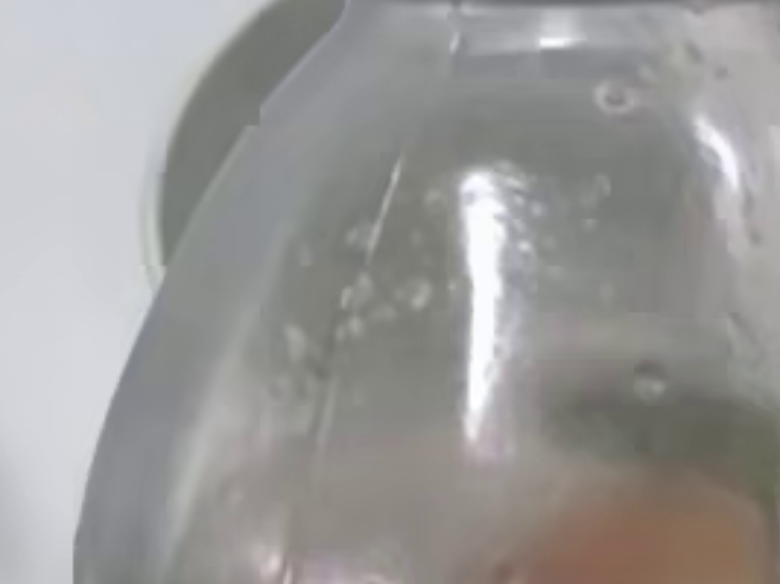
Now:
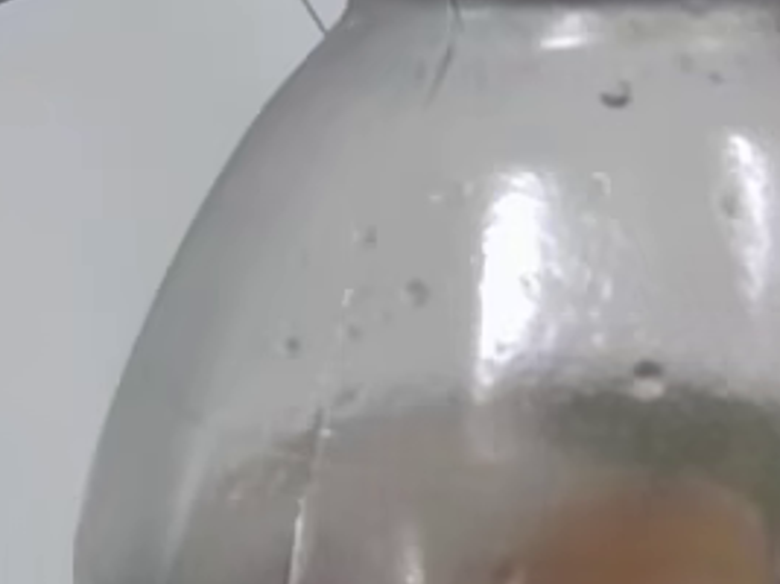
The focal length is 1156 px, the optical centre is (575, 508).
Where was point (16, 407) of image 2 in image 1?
[69, 130]
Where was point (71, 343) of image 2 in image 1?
[105, 81]
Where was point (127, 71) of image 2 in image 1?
out of view
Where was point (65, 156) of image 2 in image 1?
out of view
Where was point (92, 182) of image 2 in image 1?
out of view
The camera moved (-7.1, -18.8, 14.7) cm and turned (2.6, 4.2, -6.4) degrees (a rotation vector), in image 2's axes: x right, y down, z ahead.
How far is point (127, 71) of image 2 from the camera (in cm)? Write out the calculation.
In image 1: out of view, so can't triangulate
Depth by eye ~ 63.1 cm
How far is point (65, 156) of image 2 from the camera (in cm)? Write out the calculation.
In image 1: out of view, so can't triangulate
Depth by eye ~ 60.4 cm
